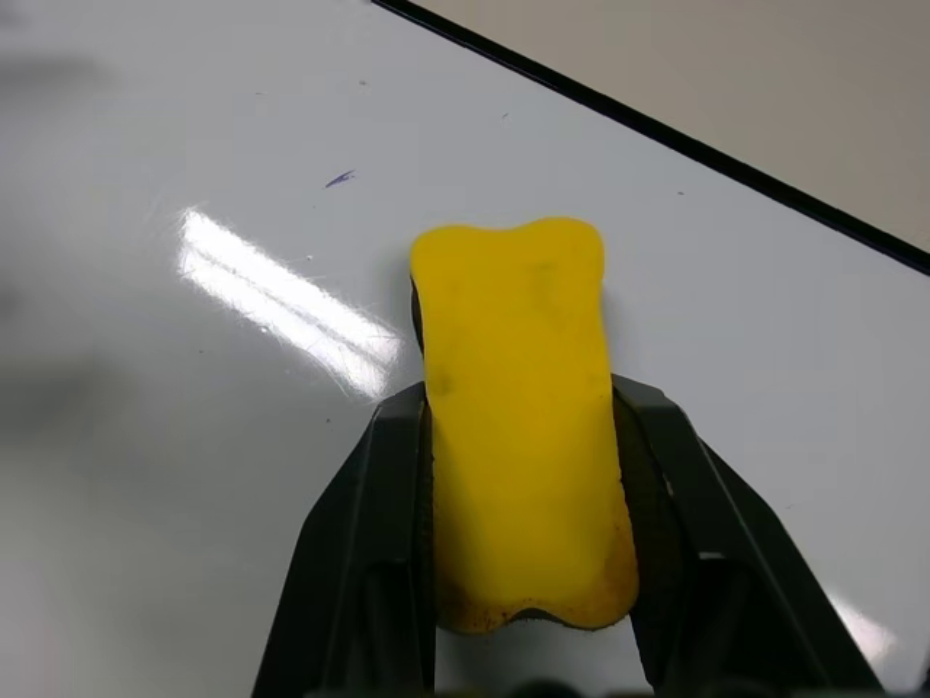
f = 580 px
From the image, the width of the yellow eraser is estimated at 2.7 centimetres.
Physically, the yellow eraser is about 6.2 centimetres in length.
